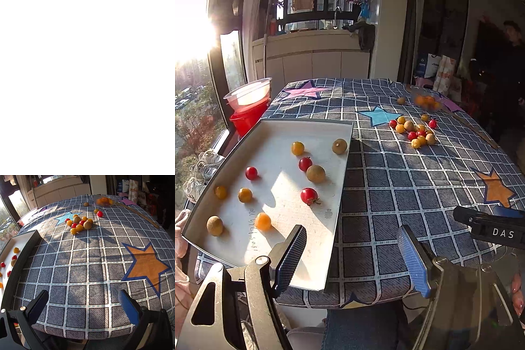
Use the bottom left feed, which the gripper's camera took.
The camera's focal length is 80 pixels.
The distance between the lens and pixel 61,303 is 13.5cm.
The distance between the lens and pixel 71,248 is 20.7cm.
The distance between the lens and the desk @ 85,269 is 16.9cm.
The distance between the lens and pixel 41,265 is 18.8cm.
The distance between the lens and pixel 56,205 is 48.0cm.
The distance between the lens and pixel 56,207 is 44.4cm.
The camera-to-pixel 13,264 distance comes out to 17.8cm.
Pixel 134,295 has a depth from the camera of 12.5cm.
